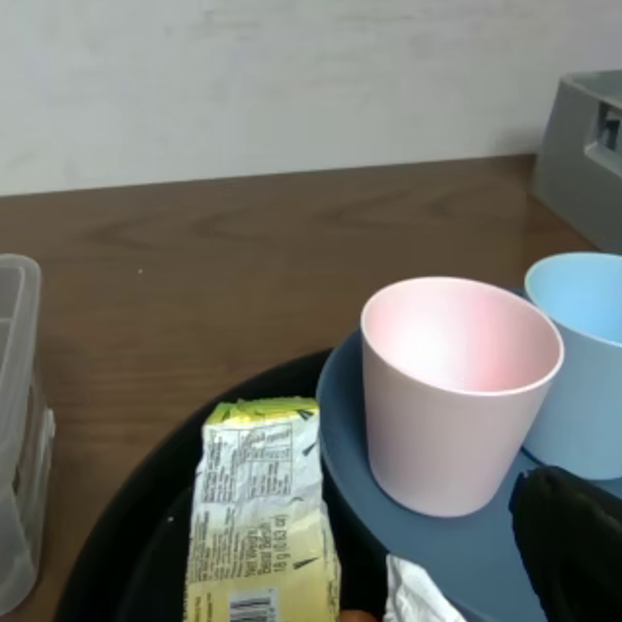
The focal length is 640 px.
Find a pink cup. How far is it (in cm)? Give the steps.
Location: (463, 351)
Edges: (462, 279), (462, 513)
Span in the image = 513 − 279 = 234 px
Real span ≈ 9.9 cm
Distance = focal length × real span / span in the image = 640 × 9.9 / 234 = 27.1 cm
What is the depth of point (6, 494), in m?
0.218
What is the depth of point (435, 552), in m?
0.260
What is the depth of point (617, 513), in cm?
7.5
